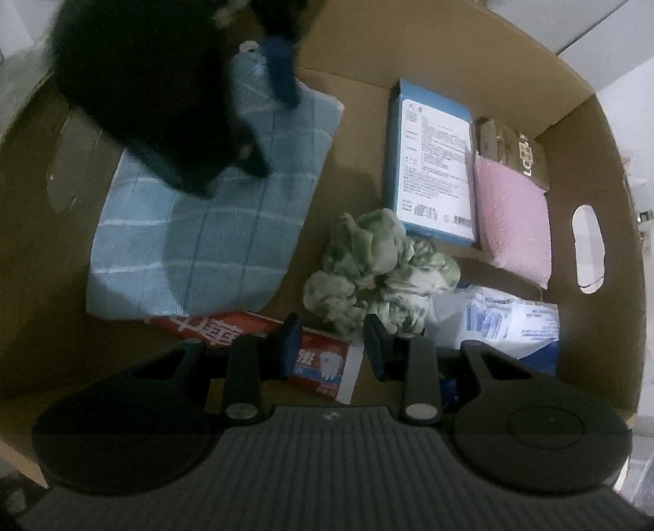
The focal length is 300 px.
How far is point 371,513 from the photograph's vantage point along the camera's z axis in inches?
1.29

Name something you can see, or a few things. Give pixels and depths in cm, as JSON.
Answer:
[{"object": "crumpled green scrunchie", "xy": [379, 268], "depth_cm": 16.7}]

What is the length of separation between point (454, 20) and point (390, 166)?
0.419ft

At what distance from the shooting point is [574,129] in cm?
21.9

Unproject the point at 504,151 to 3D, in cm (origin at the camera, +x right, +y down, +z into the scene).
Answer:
(15.2, -9.8, 23.0)

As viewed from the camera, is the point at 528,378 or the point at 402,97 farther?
the point at 402,97

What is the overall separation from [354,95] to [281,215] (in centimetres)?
12.9

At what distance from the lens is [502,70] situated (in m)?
0.192

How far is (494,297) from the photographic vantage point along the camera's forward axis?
181 mm

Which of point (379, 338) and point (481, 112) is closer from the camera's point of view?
point (379, 338)

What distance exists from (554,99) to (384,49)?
0.177 metres

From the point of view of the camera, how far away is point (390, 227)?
17.2cm

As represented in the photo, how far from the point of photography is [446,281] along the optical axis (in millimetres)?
180

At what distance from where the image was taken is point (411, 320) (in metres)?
0.175

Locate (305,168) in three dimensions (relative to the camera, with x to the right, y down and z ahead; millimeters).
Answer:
(-19, -58, 184)

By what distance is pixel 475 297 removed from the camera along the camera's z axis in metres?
0.179

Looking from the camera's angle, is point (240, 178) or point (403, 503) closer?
point (403, 503)

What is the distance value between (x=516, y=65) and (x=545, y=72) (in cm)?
3.4
